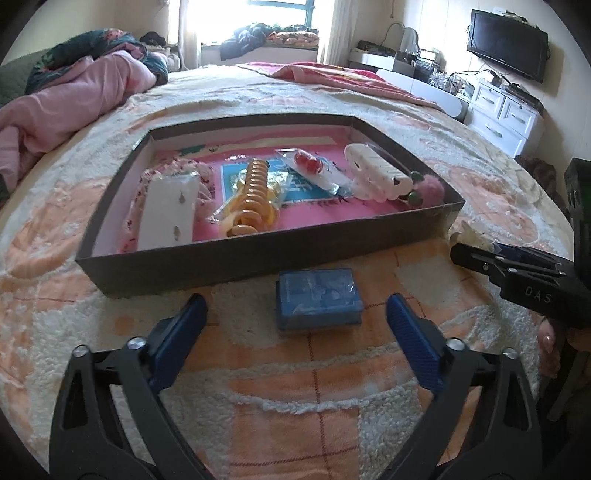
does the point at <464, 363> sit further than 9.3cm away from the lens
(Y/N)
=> N.
